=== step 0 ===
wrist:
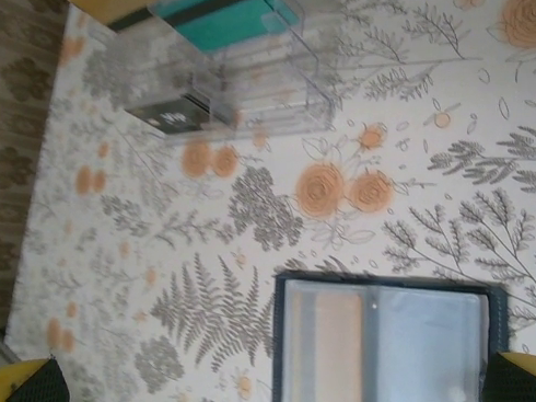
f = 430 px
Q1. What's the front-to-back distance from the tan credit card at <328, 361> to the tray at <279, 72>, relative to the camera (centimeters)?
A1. About 7.6 cm

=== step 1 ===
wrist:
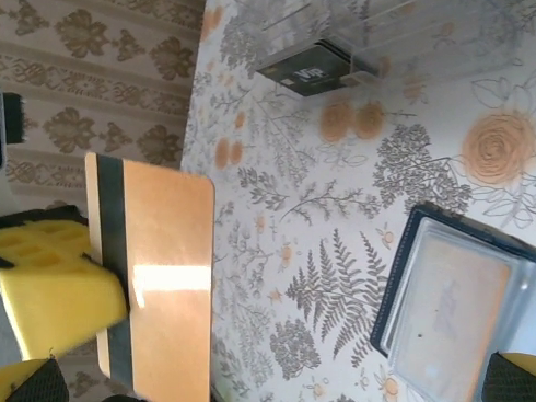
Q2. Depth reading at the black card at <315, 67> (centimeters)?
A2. About 32.9 cm

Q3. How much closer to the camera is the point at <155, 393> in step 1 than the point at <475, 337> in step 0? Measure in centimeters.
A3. 8.4 cm

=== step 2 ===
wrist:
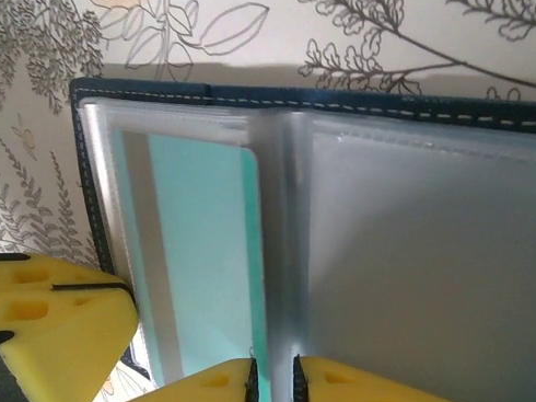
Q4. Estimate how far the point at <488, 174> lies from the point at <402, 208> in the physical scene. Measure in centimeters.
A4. About 1.5 cm

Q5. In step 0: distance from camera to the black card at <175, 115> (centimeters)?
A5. About 38.8 cm

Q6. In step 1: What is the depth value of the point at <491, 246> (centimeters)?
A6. About 22.5 cm

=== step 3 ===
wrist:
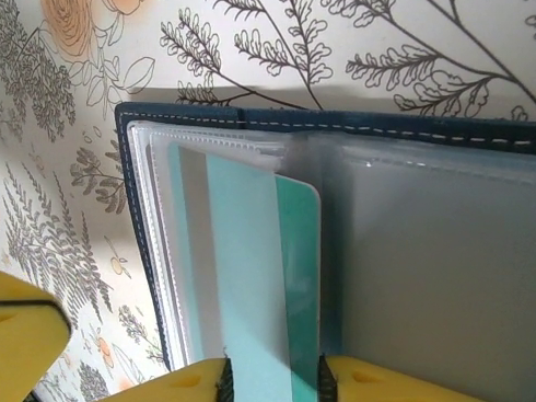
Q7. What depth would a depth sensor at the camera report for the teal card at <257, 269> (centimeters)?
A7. About 9.5 cm

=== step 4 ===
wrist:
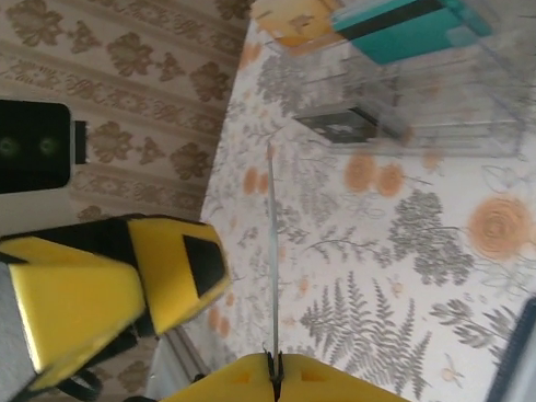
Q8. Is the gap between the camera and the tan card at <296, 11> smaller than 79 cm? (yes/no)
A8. Yes

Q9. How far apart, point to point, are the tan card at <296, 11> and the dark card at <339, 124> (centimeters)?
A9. About 9.8 cm

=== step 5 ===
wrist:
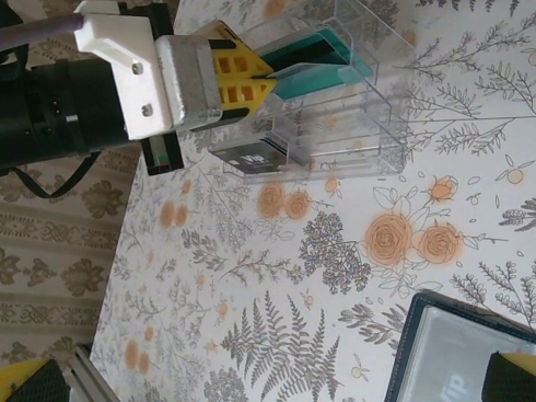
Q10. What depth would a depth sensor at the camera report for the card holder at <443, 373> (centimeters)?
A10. About 26.2 cm

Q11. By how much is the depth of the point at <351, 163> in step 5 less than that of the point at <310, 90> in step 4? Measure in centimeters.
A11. 12.8 cm

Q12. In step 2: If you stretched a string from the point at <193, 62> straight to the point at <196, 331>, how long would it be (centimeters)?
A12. About 6.9 cm

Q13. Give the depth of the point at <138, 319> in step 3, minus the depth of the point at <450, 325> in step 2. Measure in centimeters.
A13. 10.7 cm

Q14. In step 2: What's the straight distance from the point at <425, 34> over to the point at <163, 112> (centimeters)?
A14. About 6.1 cm

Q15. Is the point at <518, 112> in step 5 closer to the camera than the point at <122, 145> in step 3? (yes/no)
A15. No

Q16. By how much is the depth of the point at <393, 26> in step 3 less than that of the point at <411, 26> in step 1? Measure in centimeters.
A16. 22.3 cm

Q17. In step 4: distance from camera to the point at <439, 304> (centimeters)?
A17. About 30.0 cm

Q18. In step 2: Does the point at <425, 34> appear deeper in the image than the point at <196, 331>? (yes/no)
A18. No

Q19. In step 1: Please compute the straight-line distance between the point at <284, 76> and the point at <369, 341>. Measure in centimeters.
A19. About 22.1 cm

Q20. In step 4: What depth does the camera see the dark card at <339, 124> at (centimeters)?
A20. About 37.3 cm

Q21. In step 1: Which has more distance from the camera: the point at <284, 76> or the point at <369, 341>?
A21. The point at <284, 76>

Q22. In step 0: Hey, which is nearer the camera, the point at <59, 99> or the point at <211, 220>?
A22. The point at <211, 220>

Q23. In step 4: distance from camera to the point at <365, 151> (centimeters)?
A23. About 39.7 cm

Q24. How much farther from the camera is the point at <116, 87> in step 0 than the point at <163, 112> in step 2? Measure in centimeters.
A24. 42.2 cm

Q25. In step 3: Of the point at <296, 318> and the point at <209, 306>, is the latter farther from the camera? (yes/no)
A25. Yes

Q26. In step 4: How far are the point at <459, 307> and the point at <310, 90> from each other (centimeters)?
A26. About 30.1 cm

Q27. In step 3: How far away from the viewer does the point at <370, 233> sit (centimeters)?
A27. About 8.0 cm

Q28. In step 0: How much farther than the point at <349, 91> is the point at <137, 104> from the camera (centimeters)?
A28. About 7.7 cm

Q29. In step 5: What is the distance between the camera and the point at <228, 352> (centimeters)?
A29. About 43.7 cm

